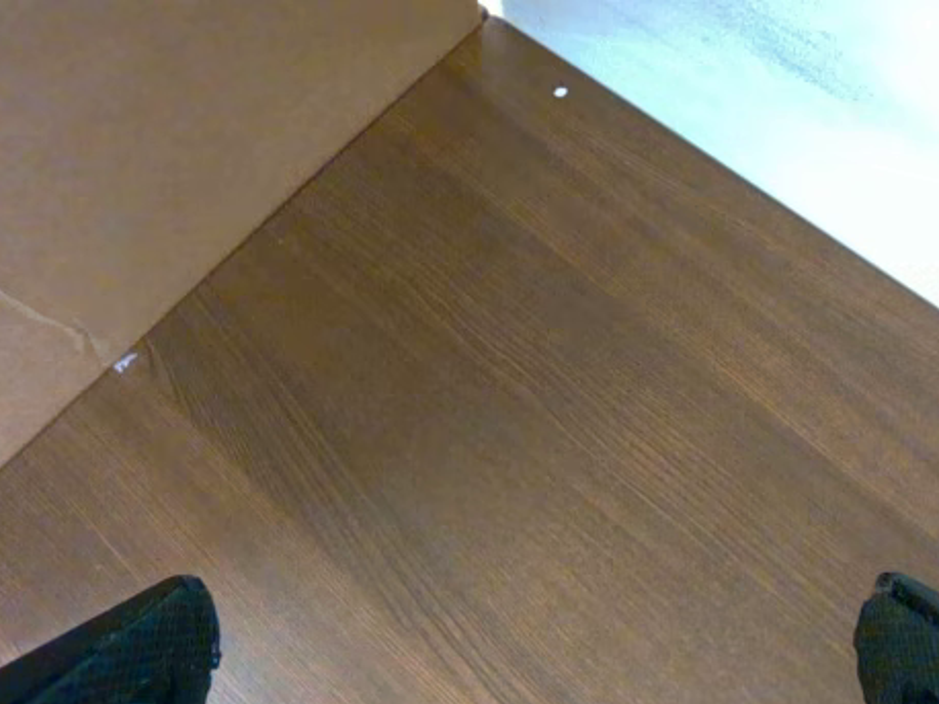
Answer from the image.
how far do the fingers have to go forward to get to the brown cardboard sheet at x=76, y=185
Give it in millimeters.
approx. 335 millimeters
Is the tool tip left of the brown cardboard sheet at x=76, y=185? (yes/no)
no
